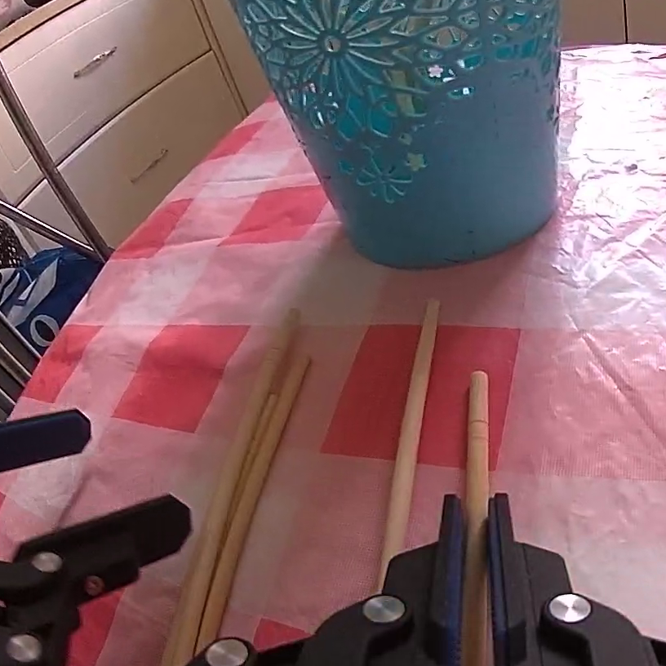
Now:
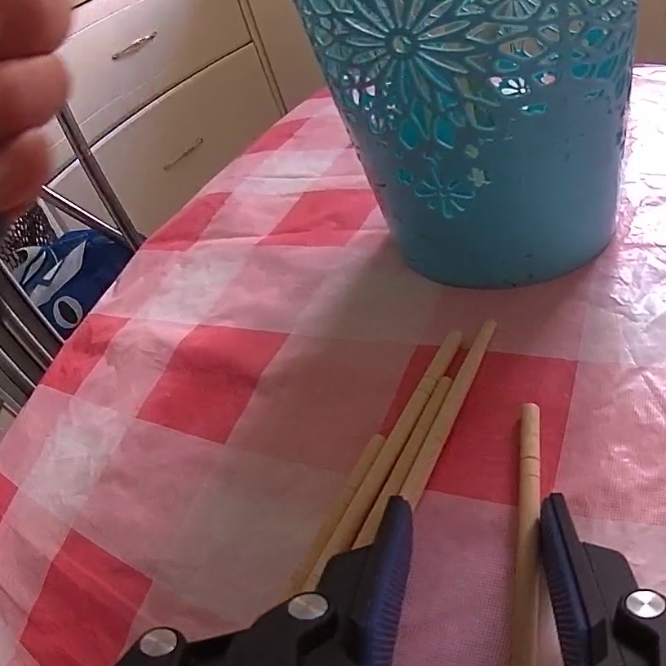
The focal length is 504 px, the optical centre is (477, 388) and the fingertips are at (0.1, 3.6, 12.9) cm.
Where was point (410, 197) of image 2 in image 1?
[354, 187]
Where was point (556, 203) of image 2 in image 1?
[491, 181]
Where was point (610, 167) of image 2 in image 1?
[543, 143]
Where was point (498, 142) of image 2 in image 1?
[429, 127]
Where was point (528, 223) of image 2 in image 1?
[466, 202]
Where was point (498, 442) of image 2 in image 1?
[447, 409]
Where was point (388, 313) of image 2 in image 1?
[340, 298]
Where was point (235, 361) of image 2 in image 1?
[201, 356]
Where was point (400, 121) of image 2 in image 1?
[337, 115]
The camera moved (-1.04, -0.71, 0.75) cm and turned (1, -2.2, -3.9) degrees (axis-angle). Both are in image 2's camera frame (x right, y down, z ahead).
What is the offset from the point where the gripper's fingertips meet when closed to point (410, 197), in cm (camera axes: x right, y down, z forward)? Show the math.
Same point in image 1: (354, 187)
Lens distortion: too large to triangulate
Estimated depth ≈ 16.7 cm
Right of the camera ≈ -2.3 cm
Down from the camera ≈ -6.7 cm
Offset = (right, down, depth) - fingertips = (-2.3, -6.7, 16.7) - (0.1, 3.6, 12.9) = (-2.4, -10.3, 3.8) cm
Is that point where the fingertips would close? no
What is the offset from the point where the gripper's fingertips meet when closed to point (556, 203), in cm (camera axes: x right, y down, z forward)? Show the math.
Same point in image 1: (491, 181)
Lens distortion: too large to triangulate
Estimated depth ≈ 16.4 cm
Right of the camera ≈ 2.7 cm
Down from the camera ≈ -6.4 cm
Offset = (right, down, depth) - fingertips = (2.7, -6.4, 16.4) - (0.1, 3.6, 12.9) = (2.6, -10.0, 3.5) cm
Is that point where the fingertips would close? no
